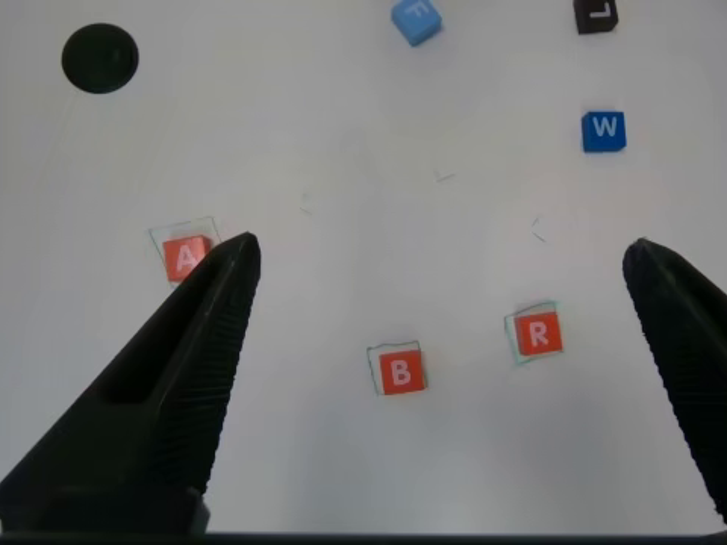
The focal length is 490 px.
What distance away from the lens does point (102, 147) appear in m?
0.393

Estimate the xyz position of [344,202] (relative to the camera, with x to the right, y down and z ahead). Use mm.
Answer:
(-14, -55, 387)

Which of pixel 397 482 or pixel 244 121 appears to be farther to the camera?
pixel 244 121

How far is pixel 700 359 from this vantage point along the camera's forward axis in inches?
3.39

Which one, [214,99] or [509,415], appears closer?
[509,415]

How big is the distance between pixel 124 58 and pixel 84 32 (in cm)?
3.9

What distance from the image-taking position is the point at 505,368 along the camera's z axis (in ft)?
1.222

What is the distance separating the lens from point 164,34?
401 mm

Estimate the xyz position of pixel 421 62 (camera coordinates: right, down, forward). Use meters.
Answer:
(0.048, -0.172, 0.397)

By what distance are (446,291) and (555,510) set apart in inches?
7.34

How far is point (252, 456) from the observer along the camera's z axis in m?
0.368

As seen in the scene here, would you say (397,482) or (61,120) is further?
(61,120)

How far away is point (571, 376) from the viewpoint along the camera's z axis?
371 mm

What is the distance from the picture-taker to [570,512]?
36.0cm

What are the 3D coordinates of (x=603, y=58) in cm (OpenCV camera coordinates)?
(20.3, -18.2, 39.7)

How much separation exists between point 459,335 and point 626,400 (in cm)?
14.2

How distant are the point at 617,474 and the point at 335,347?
23.9cm

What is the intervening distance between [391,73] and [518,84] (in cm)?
10.6

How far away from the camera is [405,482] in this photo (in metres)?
0.365

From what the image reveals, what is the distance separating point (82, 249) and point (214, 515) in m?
0.222

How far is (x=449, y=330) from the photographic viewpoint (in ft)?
1.234
